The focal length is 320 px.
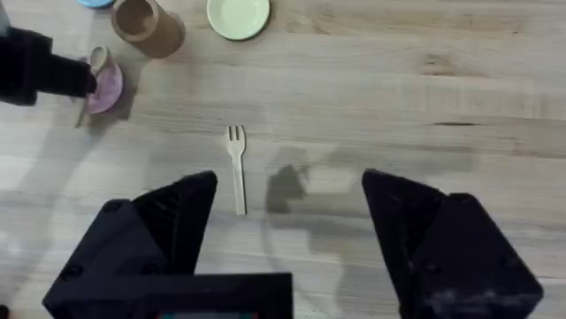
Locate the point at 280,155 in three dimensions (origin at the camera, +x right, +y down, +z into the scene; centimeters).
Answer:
(-0.8, 0.1, 40.4)

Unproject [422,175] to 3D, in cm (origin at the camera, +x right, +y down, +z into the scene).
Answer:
(16.3, 2.4, 38.8)

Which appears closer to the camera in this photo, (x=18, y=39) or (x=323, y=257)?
(x=18, y=39)

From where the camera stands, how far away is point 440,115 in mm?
389

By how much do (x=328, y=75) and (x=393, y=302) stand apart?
0.285 meters

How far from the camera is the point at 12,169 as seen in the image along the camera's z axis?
434 millimetres

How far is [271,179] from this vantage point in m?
0.404

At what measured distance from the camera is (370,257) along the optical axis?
0.390 meters

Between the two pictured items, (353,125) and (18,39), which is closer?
(18,39)

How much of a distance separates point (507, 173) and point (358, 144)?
175mm

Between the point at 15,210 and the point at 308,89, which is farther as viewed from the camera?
the point at 15,210

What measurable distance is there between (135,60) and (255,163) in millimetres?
209

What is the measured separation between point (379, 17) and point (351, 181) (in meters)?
0.206

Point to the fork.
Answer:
(235, 167)

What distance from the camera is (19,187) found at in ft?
1.417

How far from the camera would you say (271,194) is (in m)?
0.403

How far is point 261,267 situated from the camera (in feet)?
1.316

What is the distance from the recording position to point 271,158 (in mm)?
405
